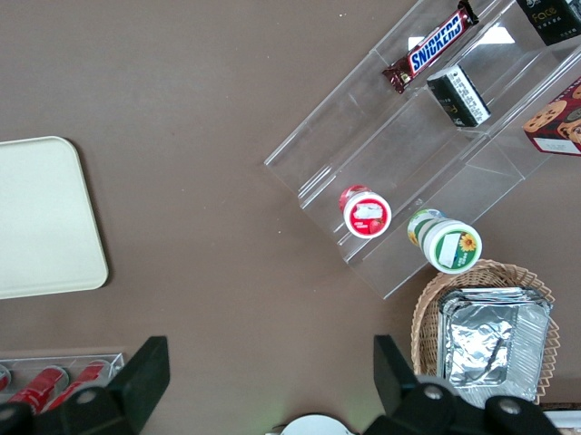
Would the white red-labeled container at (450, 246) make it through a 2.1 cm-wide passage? No.
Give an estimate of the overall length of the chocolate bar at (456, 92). 7.7 cm.
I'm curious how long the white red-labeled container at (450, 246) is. 8.8 cm.
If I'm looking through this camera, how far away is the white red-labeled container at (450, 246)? 35.4 cm.
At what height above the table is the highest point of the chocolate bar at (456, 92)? 14.7 cm.
